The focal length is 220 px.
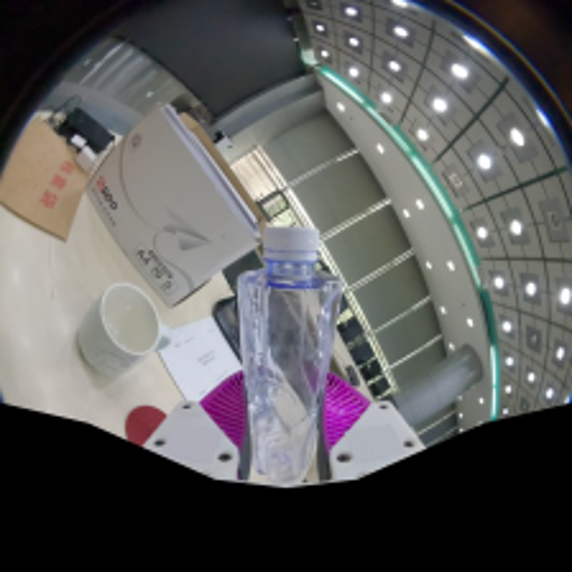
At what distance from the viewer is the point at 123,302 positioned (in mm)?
211

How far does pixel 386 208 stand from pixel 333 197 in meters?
1.301

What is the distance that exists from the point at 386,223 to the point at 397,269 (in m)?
1.125

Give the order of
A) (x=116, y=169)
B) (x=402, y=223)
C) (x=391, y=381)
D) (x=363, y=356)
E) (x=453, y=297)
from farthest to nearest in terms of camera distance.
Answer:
(x=391, y=381) > (x=363, y=356) > (x=402, y=223) > (x=453, y=297) > (x=116, y=169)

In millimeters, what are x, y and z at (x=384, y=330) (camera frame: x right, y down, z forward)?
(2470, 1168, 5235)

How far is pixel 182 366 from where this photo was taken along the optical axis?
33.6 centimetres

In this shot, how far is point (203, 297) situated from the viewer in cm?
51.1

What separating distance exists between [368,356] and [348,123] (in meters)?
5.412

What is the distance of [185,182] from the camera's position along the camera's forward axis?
0.278 metres

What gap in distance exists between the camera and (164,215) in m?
0.298

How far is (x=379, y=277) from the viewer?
5001mm

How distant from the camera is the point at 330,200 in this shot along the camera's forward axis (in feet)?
15.548

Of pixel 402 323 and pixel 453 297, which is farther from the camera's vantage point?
pixel 402 323

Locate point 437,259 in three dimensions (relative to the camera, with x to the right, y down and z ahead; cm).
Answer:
(295.4, -50.3, 362.9)

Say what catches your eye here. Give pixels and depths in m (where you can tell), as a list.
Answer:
- large white cardboard box [174, 185]: 0.278 m
- white screw cap [294, 241]
- clear plastic water bottle [287, 346]
- small white card [195, 348]: 0.392 m
- white round cup [128, 320]: 0.223 m

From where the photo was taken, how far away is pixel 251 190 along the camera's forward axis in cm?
486.5

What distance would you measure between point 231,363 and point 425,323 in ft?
19.699

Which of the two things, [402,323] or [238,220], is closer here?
[238,220]
